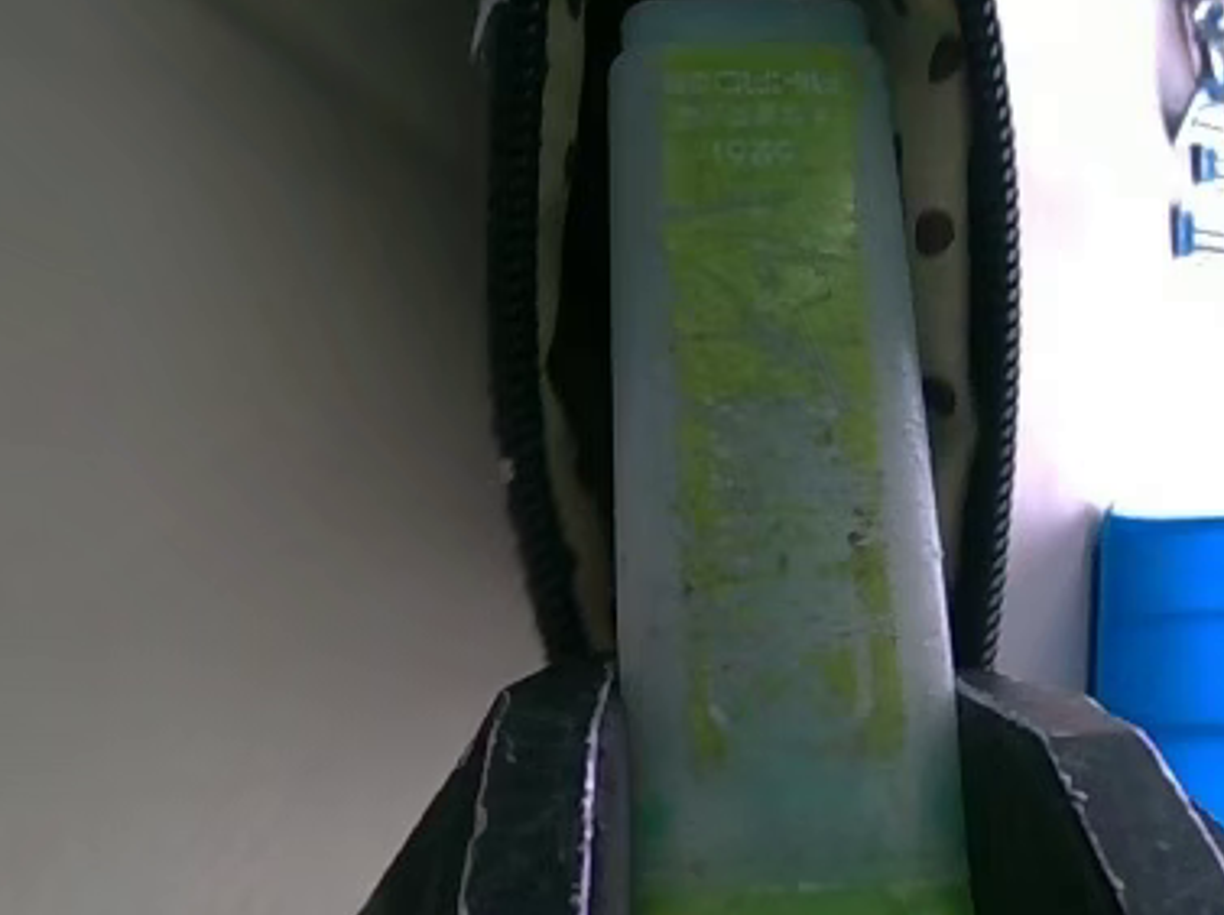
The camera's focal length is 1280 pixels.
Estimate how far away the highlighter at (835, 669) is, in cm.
8.9
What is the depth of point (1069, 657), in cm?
42.6
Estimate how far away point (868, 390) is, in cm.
9.7
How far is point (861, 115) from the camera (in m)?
0.11
